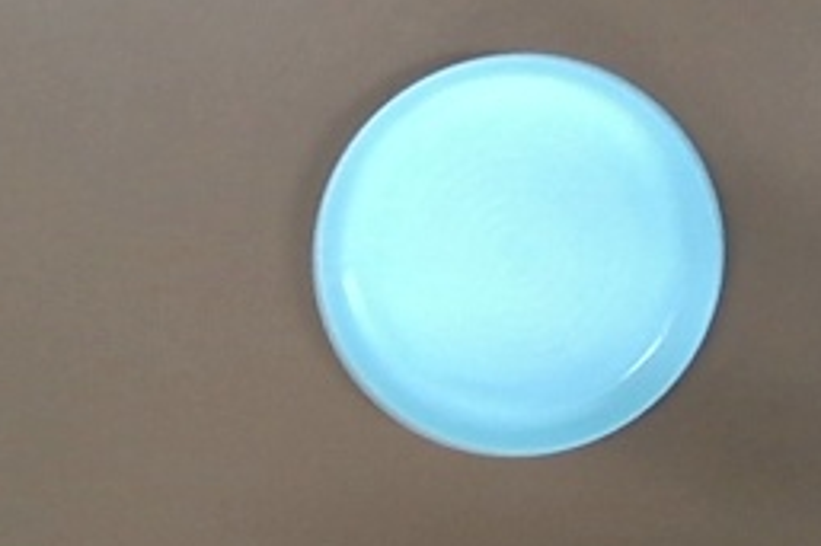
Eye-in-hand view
Tell me if the light blue plate would slide into a 28 centimeters opening without touching the sides.
Options: Yes | No
-> Yes
Please report the distance between the lens and the light blue plate.
Options: 57.7 centimeters | 117.6 centimeters | 239.6 centimeters
-> 57.7 centimeters
